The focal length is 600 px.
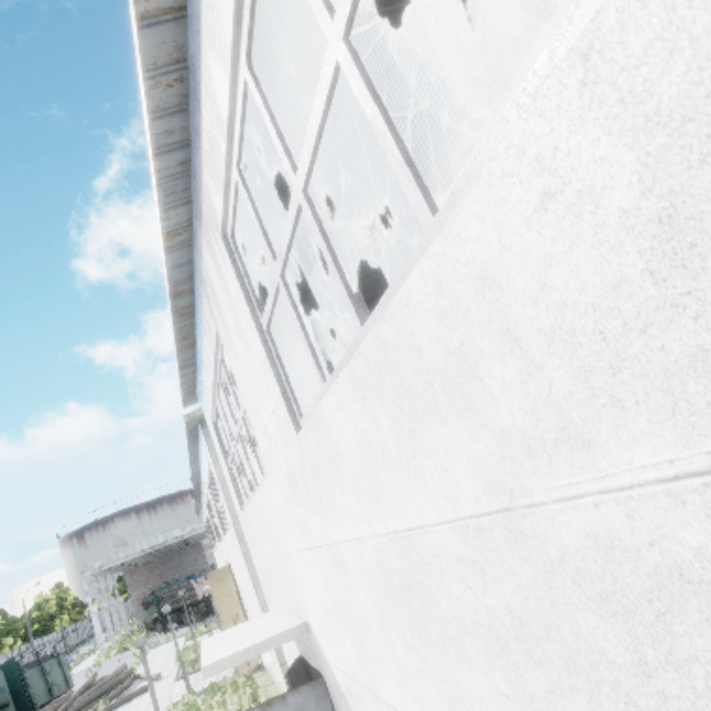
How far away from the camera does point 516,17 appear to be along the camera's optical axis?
655 centimetres

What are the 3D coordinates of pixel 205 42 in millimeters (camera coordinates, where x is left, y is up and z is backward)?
(1102, 2280, -4159)

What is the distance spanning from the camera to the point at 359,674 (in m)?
5.99

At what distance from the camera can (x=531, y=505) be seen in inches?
85.4

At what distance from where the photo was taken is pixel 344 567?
17.0 feet

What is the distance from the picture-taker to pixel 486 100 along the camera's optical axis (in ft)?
27.1

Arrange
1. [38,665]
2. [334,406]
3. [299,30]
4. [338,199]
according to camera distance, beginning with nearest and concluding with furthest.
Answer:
[334,406], [299,30], [338,199], [38,665]

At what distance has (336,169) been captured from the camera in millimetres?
7851

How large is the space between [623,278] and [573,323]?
231mm

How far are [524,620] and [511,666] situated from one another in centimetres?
40

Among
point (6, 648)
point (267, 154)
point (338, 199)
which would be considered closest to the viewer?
point (267, 154)

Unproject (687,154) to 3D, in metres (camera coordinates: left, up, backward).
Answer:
(-0.64, 0.40, -1.23)

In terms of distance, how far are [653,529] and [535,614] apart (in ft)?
2.93

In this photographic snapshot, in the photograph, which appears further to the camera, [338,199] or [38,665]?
[38,665]

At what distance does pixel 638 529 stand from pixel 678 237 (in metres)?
0.82

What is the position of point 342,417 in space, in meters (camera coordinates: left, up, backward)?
(0.11, -0.39, -3.90)

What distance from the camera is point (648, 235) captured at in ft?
4.52

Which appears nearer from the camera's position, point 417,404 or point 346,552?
point 417,404

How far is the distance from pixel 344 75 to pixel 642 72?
67.1 inches

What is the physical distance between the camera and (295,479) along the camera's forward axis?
6.01 meters

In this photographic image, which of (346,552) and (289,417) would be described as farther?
(289,417)

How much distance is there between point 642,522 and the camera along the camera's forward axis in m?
1.70

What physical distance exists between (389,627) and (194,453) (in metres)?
18.0
